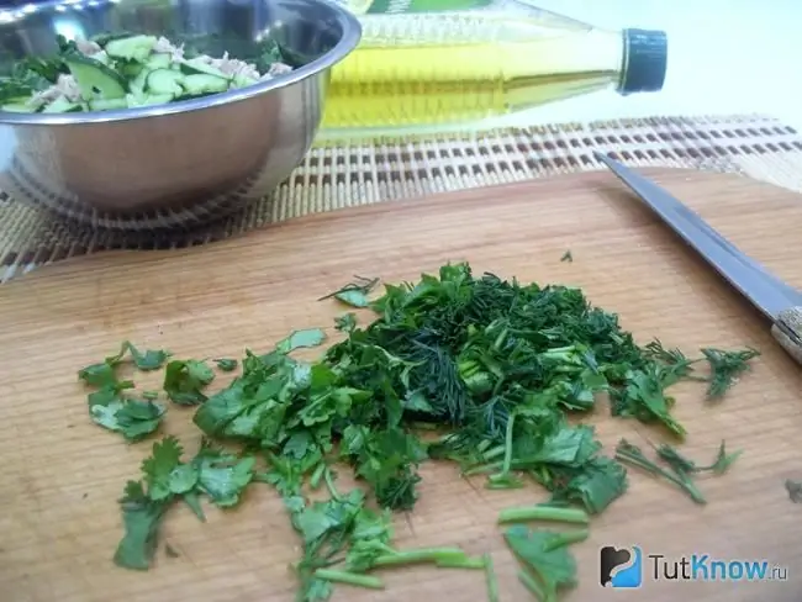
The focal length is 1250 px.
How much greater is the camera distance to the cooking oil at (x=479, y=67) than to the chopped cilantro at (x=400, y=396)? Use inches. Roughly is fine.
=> 8
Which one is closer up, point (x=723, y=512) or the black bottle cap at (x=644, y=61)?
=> point (x=723, y=512)
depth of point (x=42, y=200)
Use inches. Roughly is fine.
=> 20
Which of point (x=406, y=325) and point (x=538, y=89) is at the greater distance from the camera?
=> point (x=538, y=89)
